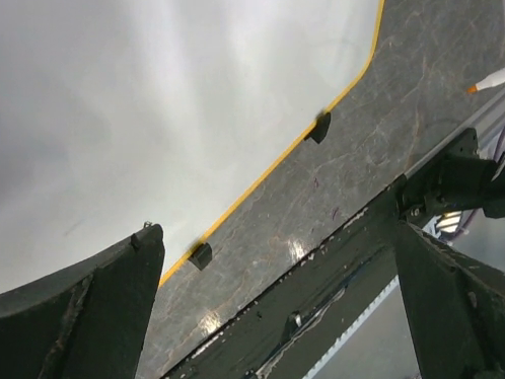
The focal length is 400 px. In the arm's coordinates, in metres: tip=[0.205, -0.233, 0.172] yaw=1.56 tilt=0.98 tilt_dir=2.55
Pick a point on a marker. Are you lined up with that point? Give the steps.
Marker: pixel (501, 75)
Spot straight below the gripper: (168, 199)
Error right in the image: about 0.175 m
Error up in the image: about 0.073 m
Image right, in the arm's axes = (cos(yaw), sin(yaw)) = (cos(1.56), sin(1.56)) = (0.011, 1.000)
Image up, in the arm's axes = (-sin(yaw), cos(yaw)) = (-1.000, 0.011)
Move = error right * image right + error up * image up = 0.175 * (0.011, 1.000) + 0.073 * (-1.000, 0.011) = (-0.071, 0.176) m
Goal = tip + move = (0.205, -0.233) + (-0.071, 0.176) = (0.134, -0.057) m
Distance to move = sqrt((-0.071)^2 + 0.176^2) = 0.190 m
Lined up (within 0.02 m)? 0.190 >= 0.02, so no
